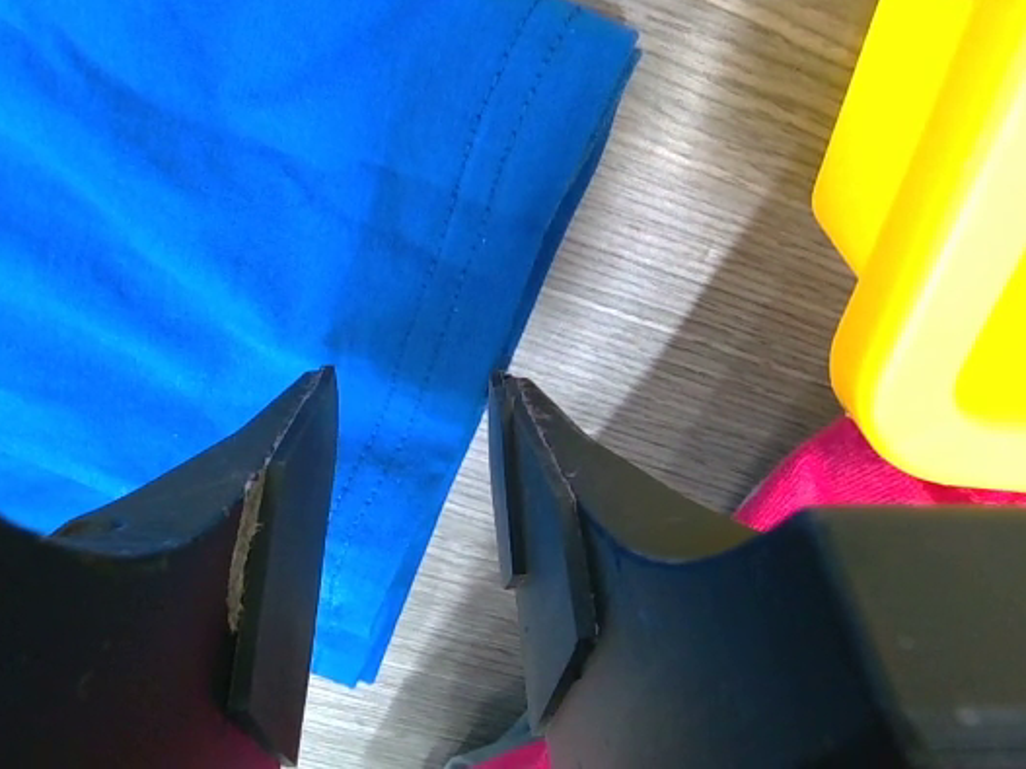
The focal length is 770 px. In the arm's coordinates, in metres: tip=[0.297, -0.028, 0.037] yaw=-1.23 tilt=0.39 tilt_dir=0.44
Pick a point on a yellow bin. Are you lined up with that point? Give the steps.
Yellow bin: pixel (929, 199)
Spot straight below the gripper: (419, 346)
Offset right in the image ≈ 0.064 m
Offset up in the image ≈ 0.055 m
Image right, in the arm's axes = (cos(yaw), sin(yaw)) = (cos(-1.23), sin(-1.23)) = (0.334, -0.942)
Image up, in the arm's axes = (-sin(yaw), cos(yaw)) = (0.942, 0.334)
Move = offset right × image right + offset up × image up = 0.064 × (0.334, -0.942) + 0.055 × (0.942, 0.334) = (0.073, -0.042) m
Goal = tip + move = (0.297, -0.028) + (0.073, -0.042) = (0.370, -0.070) m
Length of the move = √(0.073² + (-0.042)²) = 0.084 m
Lined up (within 0.02 m)? 0.084 ≥ 0.02, so no
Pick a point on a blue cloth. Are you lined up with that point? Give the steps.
Blue cloth: pixel (168, 137)
Spot straight below the gripper: (419, 346)
Offset right in the image ≈ -0.050 m
Offset up in the image ≈ 0.044 m
Image right, in the arm's axes = (cos(yaw), sin(yaw)) = (cos(-1.23), sin(-1.23)) = (0.334, -0.942)
Image up, in the arm's axes = (-sin(yaw), cos(yaw)) = (0.942, 0.334)
Move = offset right × image right + offset up × image up = -0.050 × (0.334, -0.942) + 0.044 × (0.942, 0.334) = (0.025, 0.062) m
Goal = tip + move = (0.297, -0.028) + (0.025, 0.062) = (0.322, 0.034) m
Length of the move = √(0.025² + 0.062²) = 0.067 m
Lined up (within 0.02 m)? 0.067 ≥ 0.02, so no
